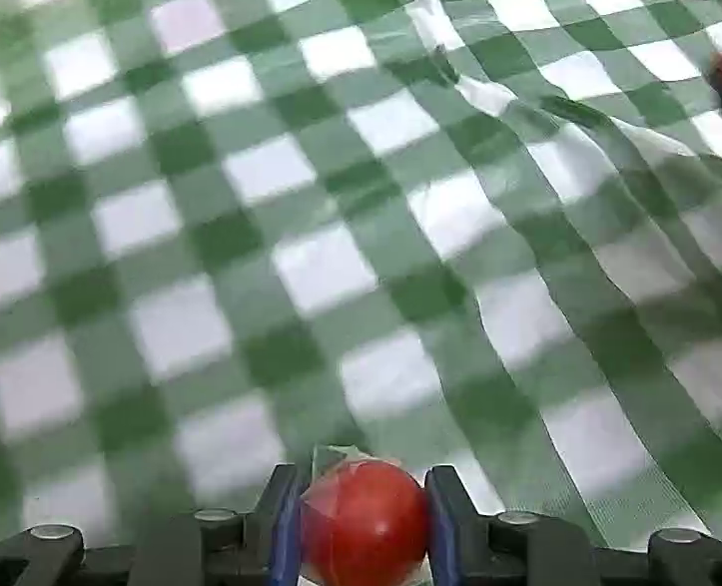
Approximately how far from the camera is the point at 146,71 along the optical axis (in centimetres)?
35.5

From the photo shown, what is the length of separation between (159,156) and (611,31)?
0.827 ft

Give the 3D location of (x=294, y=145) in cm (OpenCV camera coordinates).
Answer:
(-3.0, -6.6, 32.8)

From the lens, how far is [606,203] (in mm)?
313

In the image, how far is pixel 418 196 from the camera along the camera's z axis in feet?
1.029

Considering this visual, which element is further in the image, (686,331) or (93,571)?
(686,331)

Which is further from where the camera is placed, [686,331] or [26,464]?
[686,331]

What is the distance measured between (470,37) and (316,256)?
15.7 centimetres

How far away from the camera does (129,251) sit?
0.295 metres

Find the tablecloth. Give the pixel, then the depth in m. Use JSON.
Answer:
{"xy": [92, 137], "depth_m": 0.330}

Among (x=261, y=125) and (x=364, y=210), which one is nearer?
(x=364, y=210)

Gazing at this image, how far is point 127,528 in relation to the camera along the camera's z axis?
9.03 inches

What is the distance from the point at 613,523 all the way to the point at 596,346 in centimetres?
7.1

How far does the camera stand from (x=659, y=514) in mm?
232

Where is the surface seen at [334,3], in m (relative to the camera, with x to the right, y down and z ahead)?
(-0.015, -0.154, 0.374)

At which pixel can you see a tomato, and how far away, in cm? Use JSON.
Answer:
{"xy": [363, 543], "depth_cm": 12.1}

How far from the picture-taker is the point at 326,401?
25.9 centimetres

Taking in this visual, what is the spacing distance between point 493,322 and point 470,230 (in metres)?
0.046

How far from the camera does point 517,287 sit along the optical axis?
288 millimetres
